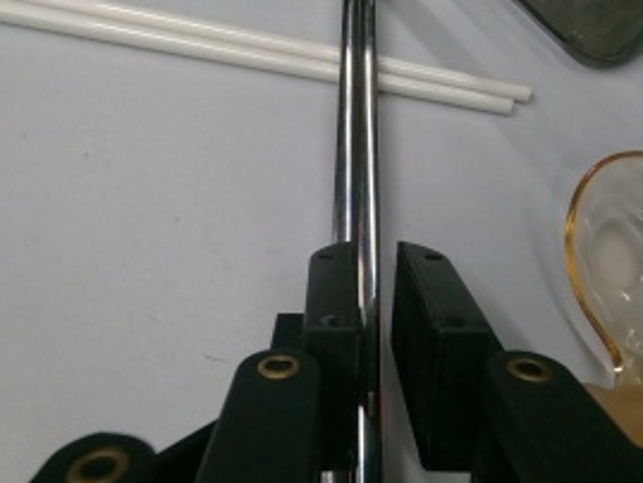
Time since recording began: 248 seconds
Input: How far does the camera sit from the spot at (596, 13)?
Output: 12.9 cm.
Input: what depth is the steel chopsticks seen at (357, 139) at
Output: 13.3 cm.
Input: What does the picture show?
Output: A black gripper is around shiny metal rods over a pale surface, with two white sticks, a clear gold-rimmed item and a dark object nearby.
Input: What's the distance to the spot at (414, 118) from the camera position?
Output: 14.2 cm.
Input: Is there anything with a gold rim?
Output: Yes, the clear item at the right has a gold rim.
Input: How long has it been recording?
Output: 248 seconds
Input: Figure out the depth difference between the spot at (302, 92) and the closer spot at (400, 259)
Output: 5.3 cm.
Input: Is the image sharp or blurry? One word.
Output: Blurry
